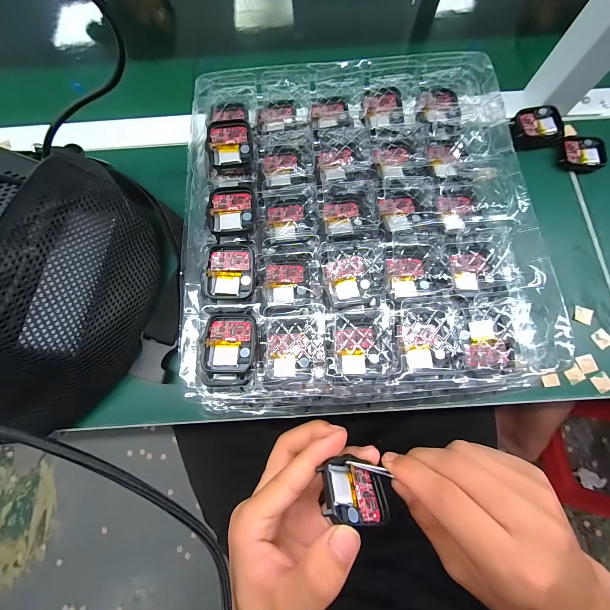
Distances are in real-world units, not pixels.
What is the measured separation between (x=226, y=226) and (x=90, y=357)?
0.15 meters

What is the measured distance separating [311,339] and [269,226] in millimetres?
105

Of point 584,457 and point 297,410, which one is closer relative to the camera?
point 297,410

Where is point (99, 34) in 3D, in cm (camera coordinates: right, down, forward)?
(-67.3, -88.5, 91.8)

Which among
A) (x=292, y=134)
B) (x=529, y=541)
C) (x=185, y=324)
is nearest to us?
(x=529, y=541)

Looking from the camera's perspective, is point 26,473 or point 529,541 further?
point 26,473

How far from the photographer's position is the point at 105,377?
245mm

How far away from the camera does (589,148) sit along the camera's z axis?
0.984 feet

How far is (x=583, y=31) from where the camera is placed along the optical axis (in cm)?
25.5

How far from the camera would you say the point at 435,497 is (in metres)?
0.16

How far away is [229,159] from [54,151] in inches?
6.56

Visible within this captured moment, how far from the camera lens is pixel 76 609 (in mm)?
791

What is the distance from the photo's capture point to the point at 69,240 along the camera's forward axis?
0.21 m

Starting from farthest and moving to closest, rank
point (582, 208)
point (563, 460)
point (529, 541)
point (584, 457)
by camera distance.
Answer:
1. point (584, 457)
2. point (563, 460)
3. point (582, 208)
4. point (529, 541)

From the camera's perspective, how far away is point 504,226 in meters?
0.21

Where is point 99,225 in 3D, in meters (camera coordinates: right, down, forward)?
(-0.169, -0.066, 0.231)

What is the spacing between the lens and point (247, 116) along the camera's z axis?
0.890 feet

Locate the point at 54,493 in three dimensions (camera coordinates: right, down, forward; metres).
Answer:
(-0.768, 0.580, 0.863)

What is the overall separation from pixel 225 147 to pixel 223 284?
0.12 meters

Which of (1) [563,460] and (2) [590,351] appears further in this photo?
(1) [563,460]

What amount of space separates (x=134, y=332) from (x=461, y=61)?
1.279 ft

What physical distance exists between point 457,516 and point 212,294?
206 mm

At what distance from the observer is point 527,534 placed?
142 millimetres
